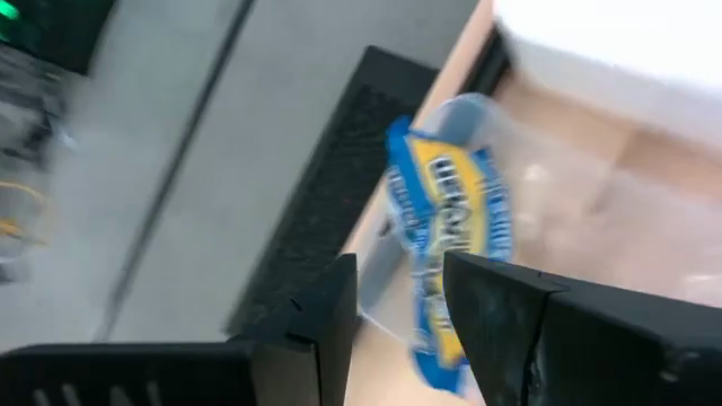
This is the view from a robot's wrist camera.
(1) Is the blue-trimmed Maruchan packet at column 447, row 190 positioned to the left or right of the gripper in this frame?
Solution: Right
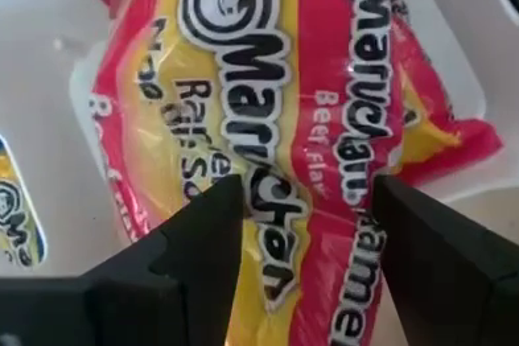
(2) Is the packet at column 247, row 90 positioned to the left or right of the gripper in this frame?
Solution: Left
